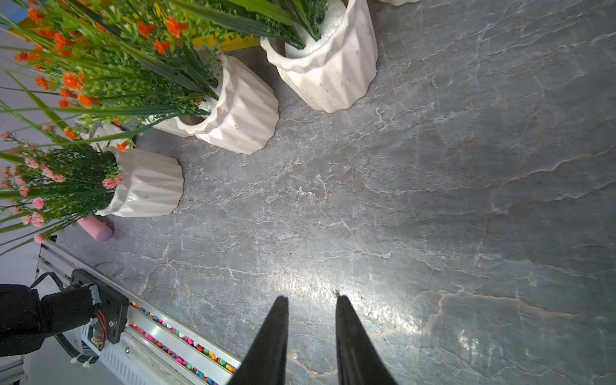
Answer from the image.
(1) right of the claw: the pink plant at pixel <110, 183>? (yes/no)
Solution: No.
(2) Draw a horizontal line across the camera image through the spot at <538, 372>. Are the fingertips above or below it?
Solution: Above.
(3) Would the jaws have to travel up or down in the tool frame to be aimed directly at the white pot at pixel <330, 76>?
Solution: Up.
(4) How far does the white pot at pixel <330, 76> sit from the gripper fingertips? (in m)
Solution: Roughly 0.159m.
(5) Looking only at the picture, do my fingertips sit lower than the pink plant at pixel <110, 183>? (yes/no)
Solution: Yes.
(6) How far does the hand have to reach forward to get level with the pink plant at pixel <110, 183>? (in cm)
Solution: Roughly 14.4cm.
